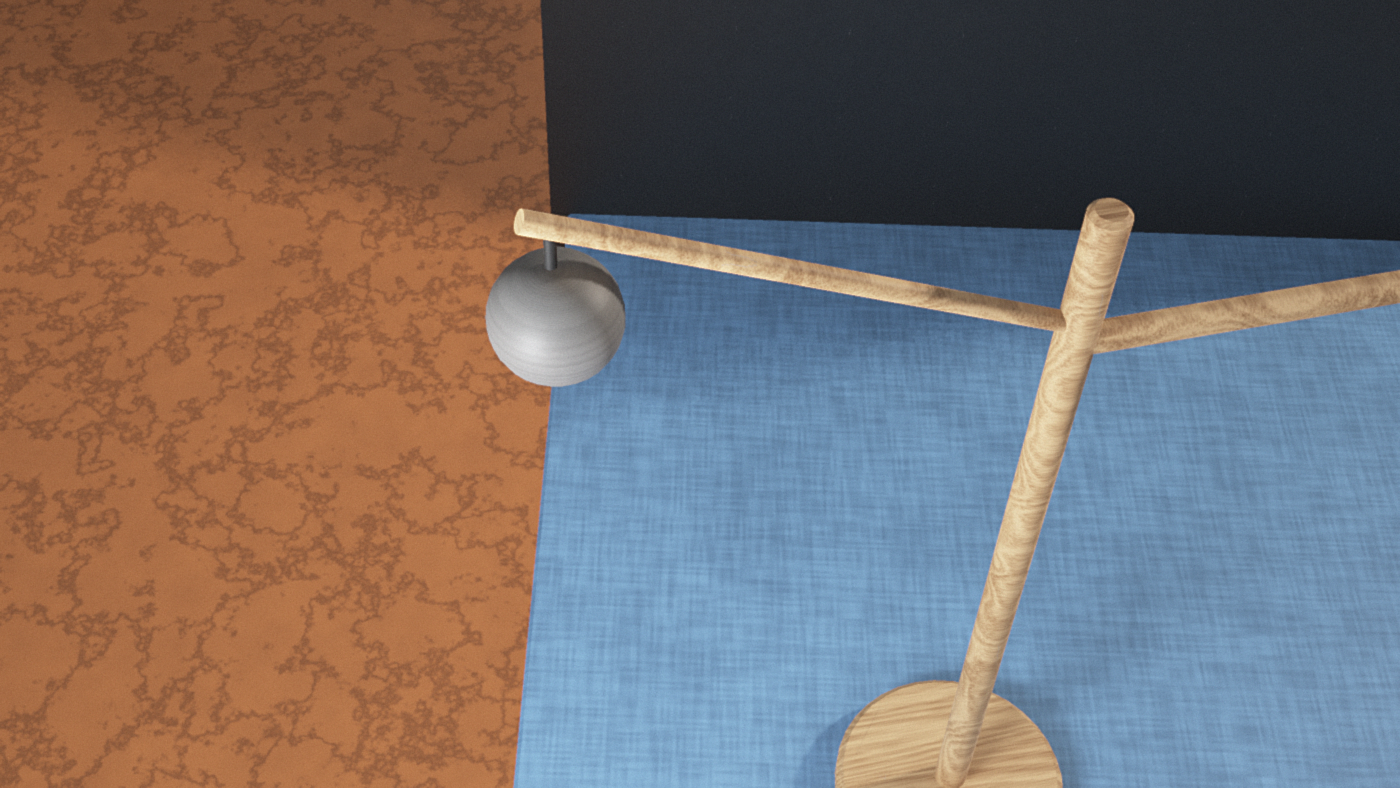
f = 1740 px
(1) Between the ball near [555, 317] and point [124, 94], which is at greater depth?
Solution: Point [124, 94].
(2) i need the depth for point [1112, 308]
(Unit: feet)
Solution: Approximately 3.2 ft.
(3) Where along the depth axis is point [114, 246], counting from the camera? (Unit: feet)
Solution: Approximately 7.2 ft.
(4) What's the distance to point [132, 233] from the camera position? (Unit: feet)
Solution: Approximately 7.3 ft.
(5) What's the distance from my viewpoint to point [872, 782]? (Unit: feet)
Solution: Approximately 2.5 ft.
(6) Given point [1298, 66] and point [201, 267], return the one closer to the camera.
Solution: Point [1298, 66].
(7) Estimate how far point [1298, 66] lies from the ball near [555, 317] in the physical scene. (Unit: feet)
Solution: Approximately 2.0 ft.
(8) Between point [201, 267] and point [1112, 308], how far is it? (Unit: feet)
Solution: Approximately 4.8 ft.
